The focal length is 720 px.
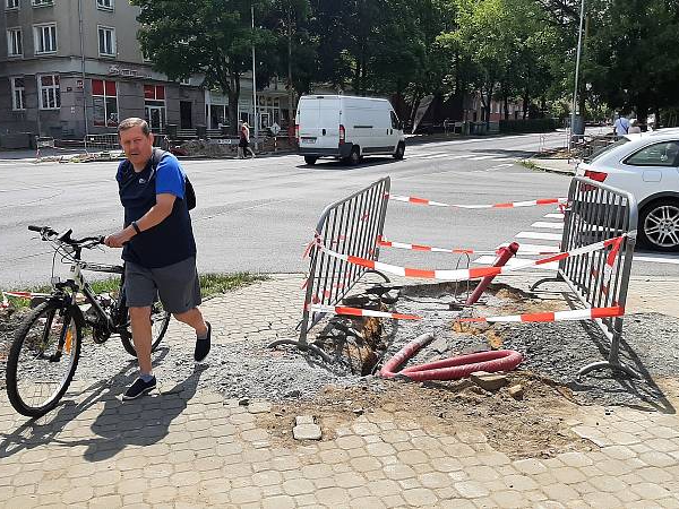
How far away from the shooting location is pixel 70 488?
3.41 m

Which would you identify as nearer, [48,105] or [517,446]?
[517,446]

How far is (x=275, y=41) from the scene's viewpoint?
136ft

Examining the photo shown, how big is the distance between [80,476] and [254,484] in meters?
0.88

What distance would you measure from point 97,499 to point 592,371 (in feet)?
10.6

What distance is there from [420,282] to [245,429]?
158 inches

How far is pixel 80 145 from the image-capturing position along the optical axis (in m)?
41.1

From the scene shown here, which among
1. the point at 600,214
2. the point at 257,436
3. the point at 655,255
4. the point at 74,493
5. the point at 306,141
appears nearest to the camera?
the point at 74,493

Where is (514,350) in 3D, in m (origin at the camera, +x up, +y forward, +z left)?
(-0.69, 5.31, -1.26)

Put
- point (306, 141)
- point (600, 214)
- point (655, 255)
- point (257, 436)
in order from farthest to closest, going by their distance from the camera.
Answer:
point (306, 141)
point (655, 255)
point (600, 214)
point (257, 436)

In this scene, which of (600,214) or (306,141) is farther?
(306,141)

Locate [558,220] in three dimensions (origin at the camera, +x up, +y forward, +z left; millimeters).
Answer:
(600, 12804, -3791)

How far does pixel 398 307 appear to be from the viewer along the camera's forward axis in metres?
6.89

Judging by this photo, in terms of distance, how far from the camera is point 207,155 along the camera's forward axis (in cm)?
3400

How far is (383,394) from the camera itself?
4438 mm

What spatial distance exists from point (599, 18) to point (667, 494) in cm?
3291

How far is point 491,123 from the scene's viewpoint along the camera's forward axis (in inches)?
2940

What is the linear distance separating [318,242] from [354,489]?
241 cm

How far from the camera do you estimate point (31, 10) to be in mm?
44360

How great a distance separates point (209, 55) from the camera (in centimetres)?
4206

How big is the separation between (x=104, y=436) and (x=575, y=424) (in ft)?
8.68

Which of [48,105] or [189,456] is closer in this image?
[189,456]

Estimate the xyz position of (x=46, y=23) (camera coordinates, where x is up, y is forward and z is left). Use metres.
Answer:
(14.35, 43.84, 18.13)
